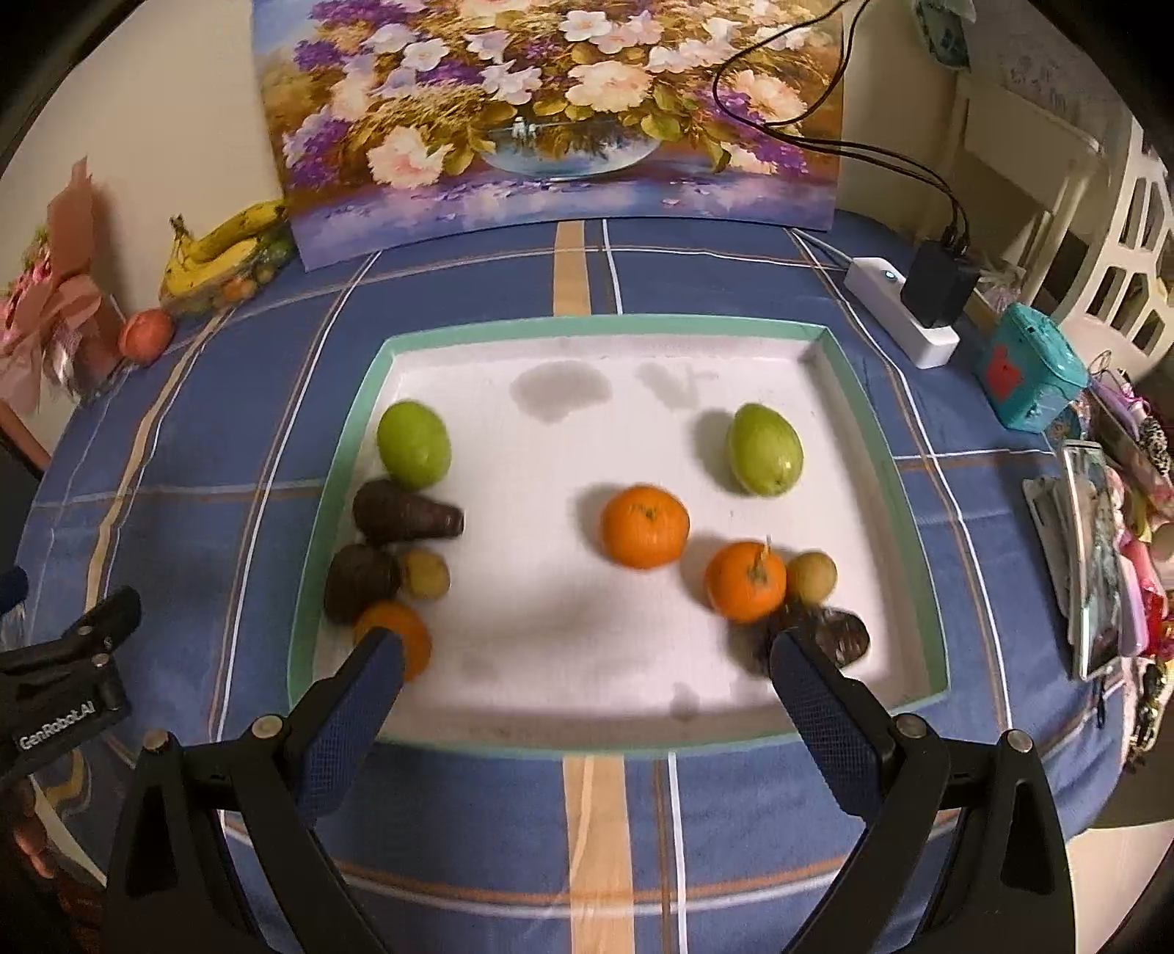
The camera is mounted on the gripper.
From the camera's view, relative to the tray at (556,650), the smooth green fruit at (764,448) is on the right.
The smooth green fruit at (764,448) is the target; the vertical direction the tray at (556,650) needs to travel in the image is up.
